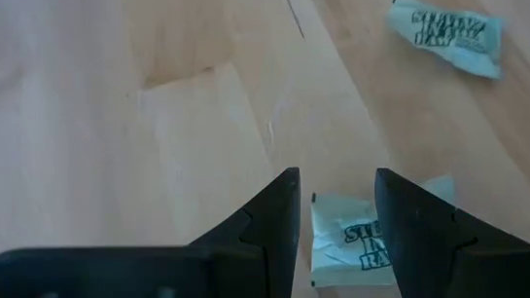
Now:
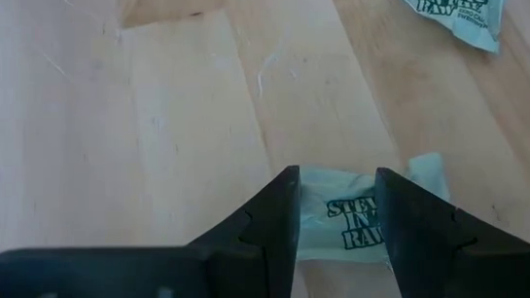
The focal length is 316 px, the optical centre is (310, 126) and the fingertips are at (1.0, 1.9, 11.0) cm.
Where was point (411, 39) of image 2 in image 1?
[412, 72]
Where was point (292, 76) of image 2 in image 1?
[300, 119]
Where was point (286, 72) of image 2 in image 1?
[294, 116]
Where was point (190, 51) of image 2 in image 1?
[204, 104]
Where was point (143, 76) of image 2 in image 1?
[164, 132]
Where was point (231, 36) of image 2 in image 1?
[241, 86]
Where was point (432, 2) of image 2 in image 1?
[429, 34]
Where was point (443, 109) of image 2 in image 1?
[449, 137]
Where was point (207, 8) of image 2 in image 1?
[217, 62]
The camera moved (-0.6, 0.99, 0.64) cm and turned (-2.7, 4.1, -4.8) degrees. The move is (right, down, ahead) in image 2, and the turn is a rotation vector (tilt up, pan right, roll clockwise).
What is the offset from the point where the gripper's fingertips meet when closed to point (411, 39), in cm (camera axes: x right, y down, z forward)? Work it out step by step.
Same point in image 1: (412, 72)
Lens distortion: small
Without the rotation = (412, 72) rotated by (2.7, -4.1, 4.8) degrees = (393, 66)
Shift in y = 66 − 39 = 27 px
Pixels from centre = 66 − 126 = -60 px
Depth = (focal length × move down − pixels from centre × move ahead) / shift = (316 × 0.99 − (-60) × 0.64) / 27 = (312.84 − (-38.4)) / 27 = 351.24 / 27 = 13.0 cm
Right of the camera = (x − centre x) × depth / focal length = (411 − 310) × 13.0 / 316 = 4.2 cm
Down from the camera = (y − centre y) × depth / focal length = (39 − 126) × 13.0 / 316 = -3.6 cm
From the fingertips = (right, down, depth) − fingertips = (4.2, -3.6, 13.0) − (1.0, 1.9, 11.0) = (3.2, -5.5, 2.0) cm
Between the fingers? no
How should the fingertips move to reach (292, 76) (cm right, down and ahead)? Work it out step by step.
Same point in image 1: (300, 119)
Lens distortion: small
Without the rotation = (300, 119) rotated by (2.7, -4.1, 4.8) degrees = (279, 102)
Shift in y = 102 − 76 = 26 px
Pixels from centre = 102 − 126 = -24 px
Depth = (focal length × move down − pixels from centre × move ahead) / shift = (316 × 0.99 − (-24) × 0.64) / 26 = (312.84 − (-15.36)) / 26 = 328.2 / 26 = 12.6 cm
Right of the camera = (x − centre x) × depth / focal length = (292 − 310) × 12.6 / 316 = -0.7 cm
Down from the camera = (y − centre y) × depth / focal length = (76 − 126) × 12.6 / 316 = -2.0 cm
From the fingertips = (right, down, depth) − fingertips = (-0.7, -2.0, 12.6) − (1.0, 1.9, 11.0) = (-1.7, -3.9, 1.6) cm
Between the fingers? no
